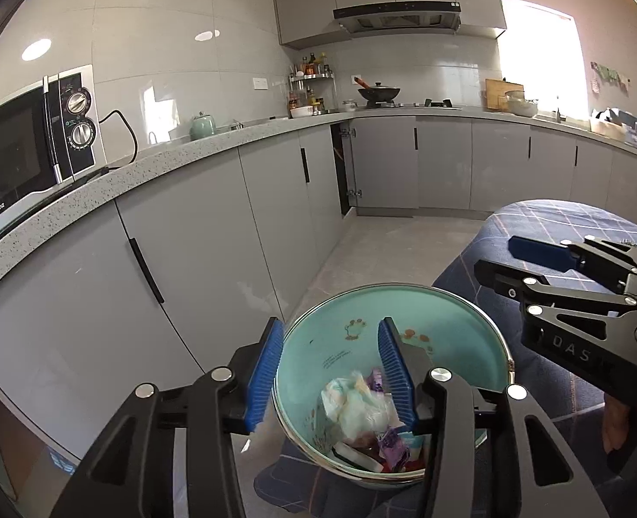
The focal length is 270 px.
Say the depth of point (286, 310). Approximately 40 inches.
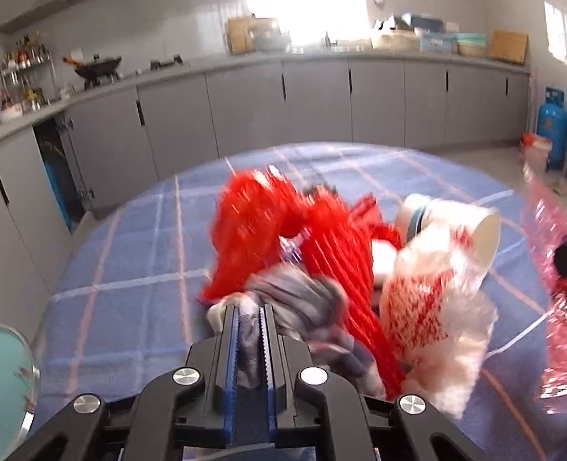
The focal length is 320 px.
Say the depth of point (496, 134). Approximately 91 inches.
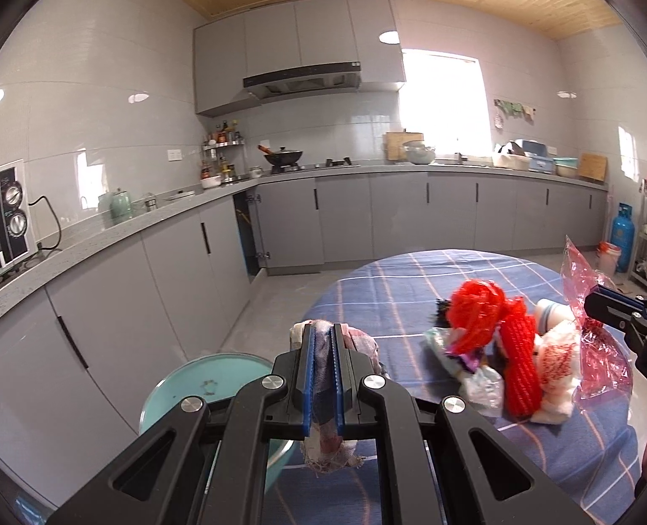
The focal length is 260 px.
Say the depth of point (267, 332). Approximately 54 inches.
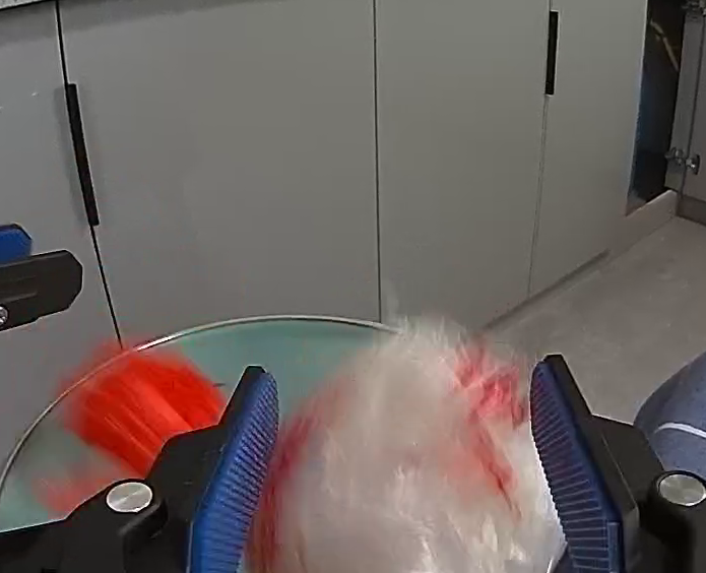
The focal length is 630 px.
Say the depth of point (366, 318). Approximately 37 inches.
